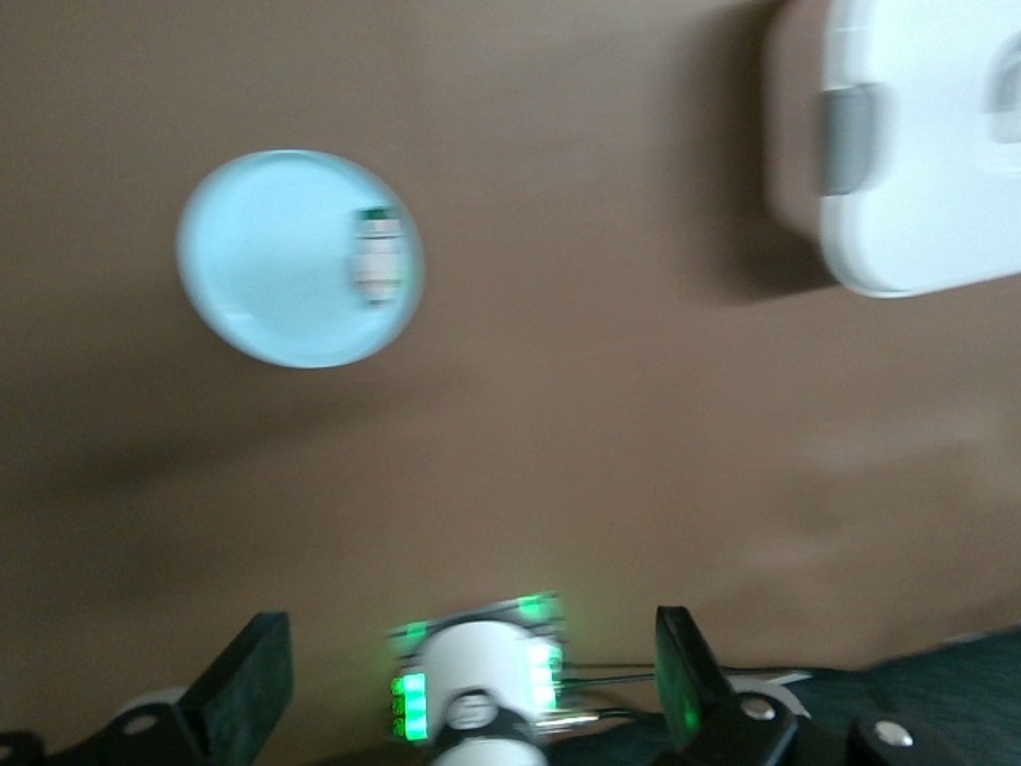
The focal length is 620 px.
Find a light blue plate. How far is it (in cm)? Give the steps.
Position in the image: (267, 243)
Endpoints: (179, 259), (420, 259)
Apparent span = 420 − 179 = 241 px
True span ≈ 20.2 cm
Depth = focal length × true span / apparent span = 620 × 20.2 / 241 = 52.0 cm
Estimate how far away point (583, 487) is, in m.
0.67
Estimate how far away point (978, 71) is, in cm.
38.4
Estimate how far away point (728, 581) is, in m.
0.74
